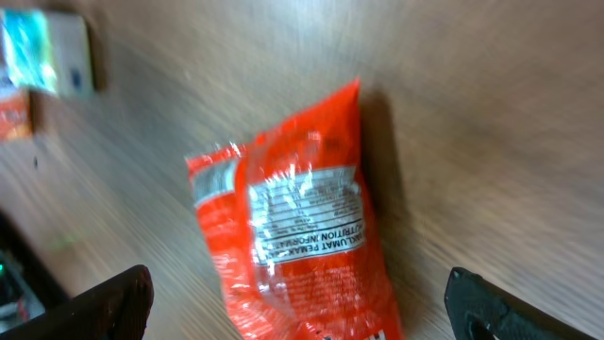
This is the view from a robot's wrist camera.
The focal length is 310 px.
- shift to point the jaws at the bag at [286, 218]: left: 0 centimetres; up: 1 centimetre
